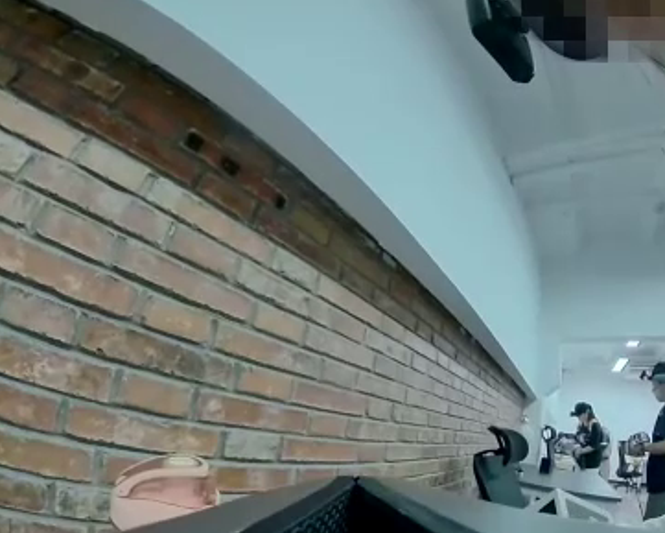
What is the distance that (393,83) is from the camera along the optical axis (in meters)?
0.748

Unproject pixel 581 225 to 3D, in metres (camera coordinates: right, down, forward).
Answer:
(2.513, -0.571, 2.299)

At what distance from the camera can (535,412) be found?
211.4 cm

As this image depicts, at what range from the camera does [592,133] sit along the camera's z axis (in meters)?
1.630

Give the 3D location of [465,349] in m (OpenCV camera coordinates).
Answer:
(0.617, 0.367, 1.157)

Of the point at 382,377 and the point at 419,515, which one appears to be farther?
the point at 382,377

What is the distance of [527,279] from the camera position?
199.3cm

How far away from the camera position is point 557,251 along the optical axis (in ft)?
8.828

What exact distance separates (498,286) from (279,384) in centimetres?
115.4

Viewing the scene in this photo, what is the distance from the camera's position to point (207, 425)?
38.5 cm

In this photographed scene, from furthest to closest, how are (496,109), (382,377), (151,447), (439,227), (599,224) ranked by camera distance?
1. (599,224)
2. (496,109)
3. (439,227)
4. (382,377)
5. (151,447)

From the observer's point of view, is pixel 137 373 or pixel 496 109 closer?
pixel 137 373

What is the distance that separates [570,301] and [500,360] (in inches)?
78.63

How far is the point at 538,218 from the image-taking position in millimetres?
2434

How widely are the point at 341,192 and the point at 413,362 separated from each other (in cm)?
56.7

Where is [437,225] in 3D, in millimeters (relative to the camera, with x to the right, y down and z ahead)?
(296, -124, 778)

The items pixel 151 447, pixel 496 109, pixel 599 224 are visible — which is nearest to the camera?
pixel 151 447

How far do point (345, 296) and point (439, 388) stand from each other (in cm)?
59.7

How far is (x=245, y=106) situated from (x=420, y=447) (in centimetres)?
104.7

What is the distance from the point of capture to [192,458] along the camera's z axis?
209mm

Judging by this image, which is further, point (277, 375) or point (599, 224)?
point (599, 224)

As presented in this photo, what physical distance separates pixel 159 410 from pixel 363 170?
55.5cm

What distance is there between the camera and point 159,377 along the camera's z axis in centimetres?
36.0
